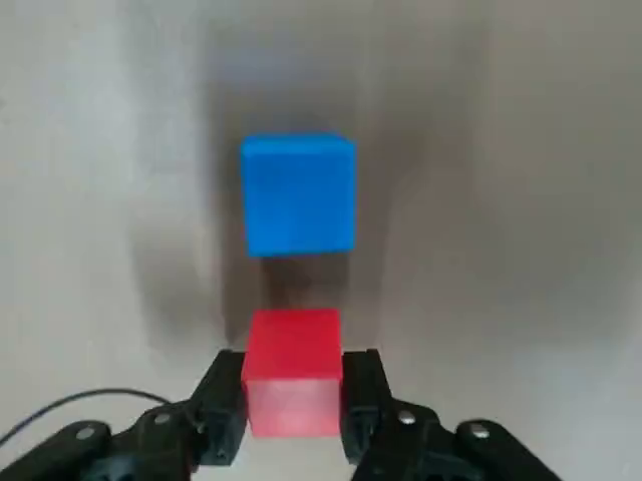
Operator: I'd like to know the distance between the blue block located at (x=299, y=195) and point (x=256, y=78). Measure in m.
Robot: 0.051
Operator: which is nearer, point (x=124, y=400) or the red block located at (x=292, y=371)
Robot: red block located at (x=292, y=371)
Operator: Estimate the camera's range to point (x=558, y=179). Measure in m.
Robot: 0.172
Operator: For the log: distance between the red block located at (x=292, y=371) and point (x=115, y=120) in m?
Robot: 0.109
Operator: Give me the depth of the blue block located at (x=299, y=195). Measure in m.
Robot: 0.124
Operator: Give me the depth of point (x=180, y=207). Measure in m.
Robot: 0.154
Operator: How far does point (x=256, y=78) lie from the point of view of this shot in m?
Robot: 0.141
